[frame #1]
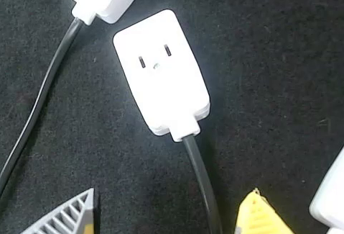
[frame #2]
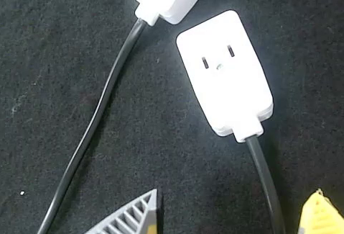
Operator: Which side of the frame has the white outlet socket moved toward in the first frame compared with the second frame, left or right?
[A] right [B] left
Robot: B
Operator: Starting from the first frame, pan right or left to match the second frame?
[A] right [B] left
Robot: B
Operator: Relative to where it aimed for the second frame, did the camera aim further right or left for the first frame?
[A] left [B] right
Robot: B
